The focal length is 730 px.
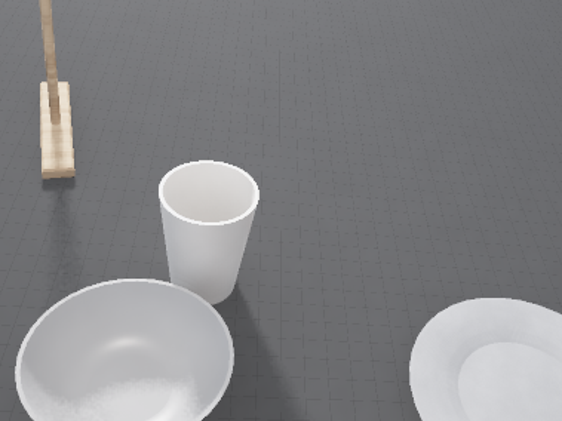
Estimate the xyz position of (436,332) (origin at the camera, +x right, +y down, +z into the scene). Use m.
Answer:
(0.135, 0.106, 0.625)

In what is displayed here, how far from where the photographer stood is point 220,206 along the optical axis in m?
0.64

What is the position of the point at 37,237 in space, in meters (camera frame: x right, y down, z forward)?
(-0.217, 0.024, 0.677)

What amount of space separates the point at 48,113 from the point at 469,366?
0.51 meters

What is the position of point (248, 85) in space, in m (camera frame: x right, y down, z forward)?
(-0.040, -0.157, 0.909)

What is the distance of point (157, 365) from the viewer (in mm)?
584

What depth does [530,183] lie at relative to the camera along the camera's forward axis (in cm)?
82.4

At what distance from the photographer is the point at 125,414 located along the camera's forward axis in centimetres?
55.0

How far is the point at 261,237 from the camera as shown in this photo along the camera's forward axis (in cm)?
70.8

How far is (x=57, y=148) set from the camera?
2.476 ft

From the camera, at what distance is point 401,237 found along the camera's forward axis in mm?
730

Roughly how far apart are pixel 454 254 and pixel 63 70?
50.8 cm

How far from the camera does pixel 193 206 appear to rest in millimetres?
637

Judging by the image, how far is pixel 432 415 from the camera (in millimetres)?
563
